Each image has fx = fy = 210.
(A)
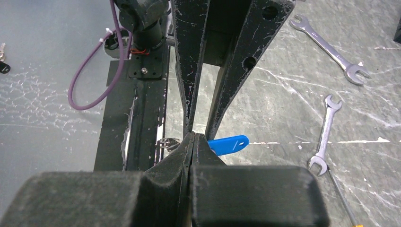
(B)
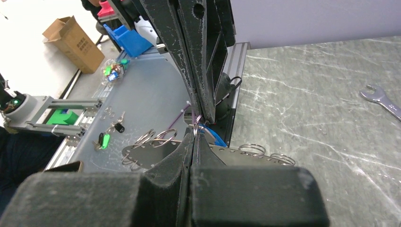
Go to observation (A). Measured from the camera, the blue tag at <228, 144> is 6.8 inches away.
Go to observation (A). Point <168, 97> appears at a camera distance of 16.6 inches.
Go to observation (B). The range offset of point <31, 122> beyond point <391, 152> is 15.0 inches.
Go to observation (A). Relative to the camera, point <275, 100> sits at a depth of 16.6 inches.
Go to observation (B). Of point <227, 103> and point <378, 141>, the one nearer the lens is point <378, 141>.
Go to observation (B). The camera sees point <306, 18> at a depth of 23.1 inches.
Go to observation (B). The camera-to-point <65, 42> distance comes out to 86.5 inches.
